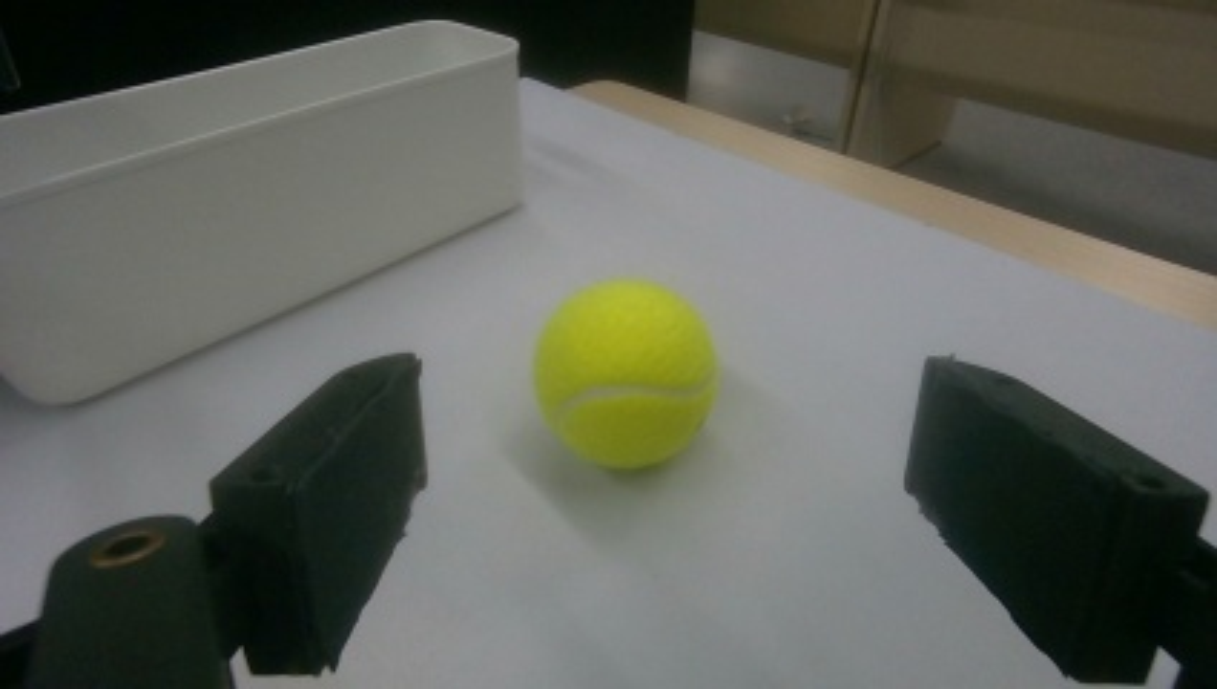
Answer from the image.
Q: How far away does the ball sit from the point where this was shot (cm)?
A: 19.9 cm.
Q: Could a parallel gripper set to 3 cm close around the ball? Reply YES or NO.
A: NO.
